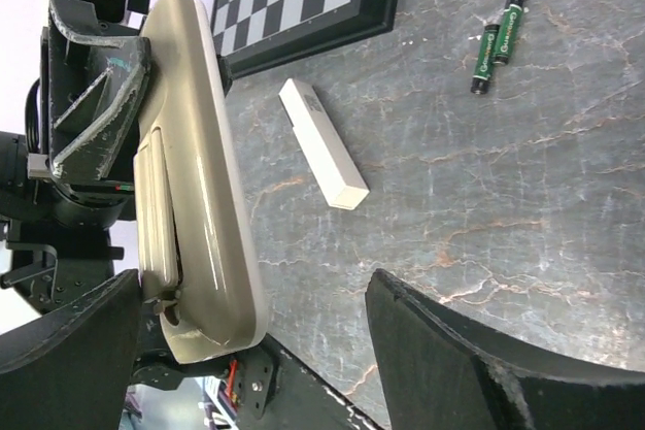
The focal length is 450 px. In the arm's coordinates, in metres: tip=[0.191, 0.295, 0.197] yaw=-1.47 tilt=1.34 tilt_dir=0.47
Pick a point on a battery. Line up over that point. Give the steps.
Battery: pixel (490, 32)
Going straight down, the gripper lands at: (254, 277)
Error right in the picture ≈ -0.001 m
Error up in the picture ≈ 0.170 m
Picture right, in the arm's axes = (cos(yaw), sin(yaw)) = (cos(-1.47), sin(-1.47)) = (0.101, -0.995)
Picture up, in the arm's axes = (-sin(yaw), cos(yaw)) = (0.995, 0.101)
Move = error right * picture right + error up * picture up = -0.001 * (0.101, -0.995) + 0.170 * (0.995, 0.101) = (0.169, 0.018) m
New position = tip + move = (0.191, 0.295) + (0.169, 0.018) = (0.360, 0.313) m
Length of the move = sqrt(0.169^2 + 0.018^2) = 0.170 m
Lined up already (within 0.02 m)? 0.170 >= 0.02, so no
